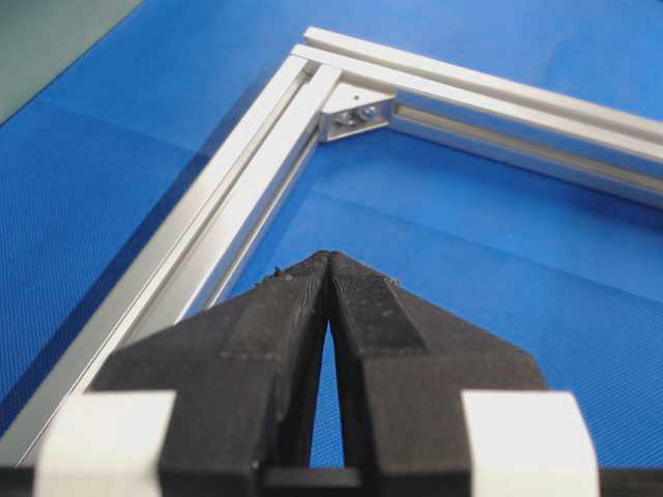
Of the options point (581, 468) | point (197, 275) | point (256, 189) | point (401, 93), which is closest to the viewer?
point (581, 468)

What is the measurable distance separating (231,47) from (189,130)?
0.074 metres

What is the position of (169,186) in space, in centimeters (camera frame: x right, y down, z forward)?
(-6.7, -2.6, 29.3)

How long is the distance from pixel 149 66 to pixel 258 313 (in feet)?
0.928

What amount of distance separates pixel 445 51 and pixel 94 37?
197mm

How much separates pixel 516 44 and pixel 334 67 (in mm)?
141

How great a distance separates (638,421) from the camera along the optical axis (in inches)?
9.42

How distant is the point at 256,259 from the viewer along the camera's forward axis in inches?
10.57

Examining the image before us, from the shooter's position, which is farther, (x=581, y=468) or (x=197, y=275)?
(x=197, y=275)

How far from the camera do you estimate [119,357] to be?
77 millimetres

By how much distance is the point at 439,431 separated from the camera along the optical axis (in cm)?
6.5

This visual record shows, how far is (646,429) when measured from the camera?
0.238 metres

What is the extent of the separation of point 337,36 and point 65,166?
144 millimetres

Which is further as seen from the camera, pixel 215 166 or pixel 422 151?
pixel 422 151

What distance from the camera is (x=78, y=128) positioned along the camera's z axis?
1.029 feet

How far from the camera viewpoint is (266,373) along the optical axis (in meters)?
0.074

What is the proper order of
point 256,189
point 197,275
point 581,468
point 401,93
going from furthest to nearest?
point 401,93 > point 256,189 > point 197,275 > point 581,468

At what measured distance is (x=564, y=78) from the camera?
37.6 centimetres

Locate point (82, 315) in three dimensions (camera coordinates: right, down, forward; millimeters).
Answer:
(-89, 27, 246)

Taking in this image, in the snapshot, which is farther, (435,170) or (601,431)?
(435,170)

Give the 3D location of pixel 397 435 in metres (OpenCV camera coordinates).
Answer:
(0.008, 0.019, 0.065)

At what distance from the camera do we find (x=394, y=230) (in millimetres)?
289
